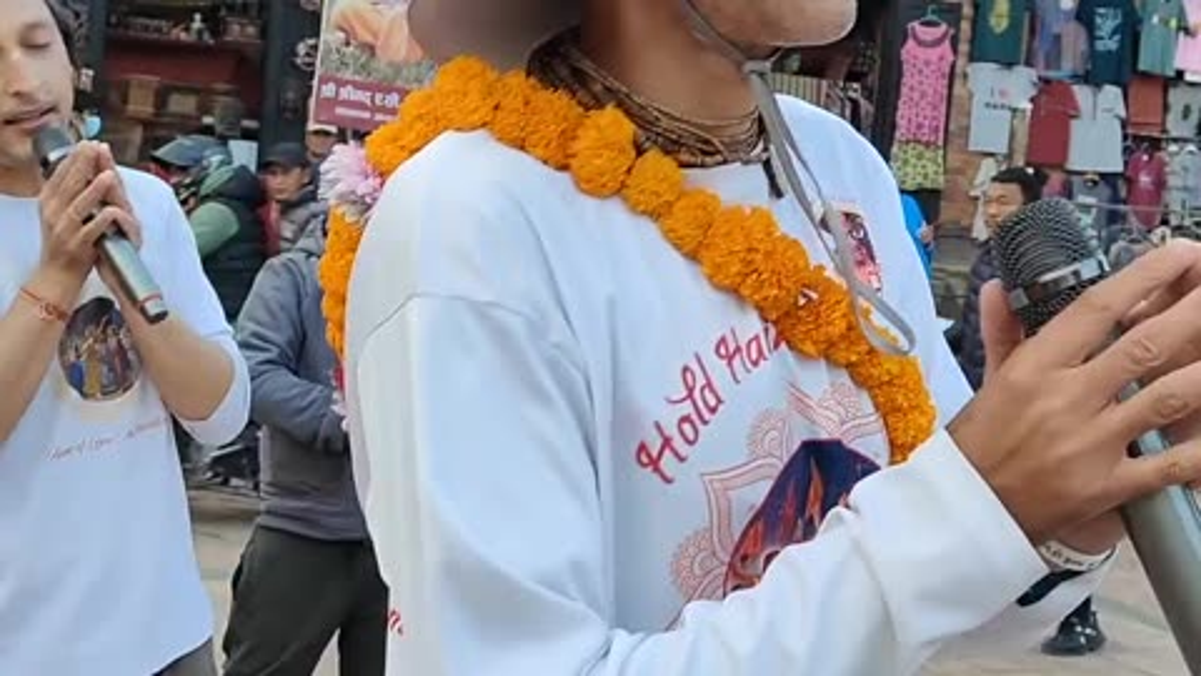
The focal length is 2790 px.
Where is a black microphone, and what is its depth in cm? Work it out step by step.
Position in the image: (111, 239)
Edges: (41, 128), (161, 319)
Apparent size = √((161 - 41)² + (319 - 128)²) = 226 px
True size ≈ 20.6 cm
Depth = focal length × true size / apparent size = 2790 × 20.6 / 226 = 254.3 cm
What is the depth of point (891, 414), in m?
1.87
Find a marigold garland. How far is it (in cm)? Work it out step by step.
Position in the image: (656, 199)
Edges: (401, 108), (932, 404)
Apparent size = √((932 - 401)² + (404 - 108)²) = 608 px
True size ≈ 39.3 cm
Depth = focal length × true size / apparent size = 2790 × 39.3 / 608 = 180.3 cm
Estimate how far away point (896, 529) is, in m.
1.60
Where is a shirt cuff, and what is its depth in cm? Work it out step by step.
Position in the image: (944, 542)
Edges: (899, 466), (992, 619)
Apparent size = √((992 - 899)² + (619 - 466)²) = 179 px
True size ≈ 10.2 cm
Depth = focal length × true size / apparent size = 2790 × 10.2 / 179 = 159.0 cm
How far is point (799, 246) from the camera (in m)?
1.85
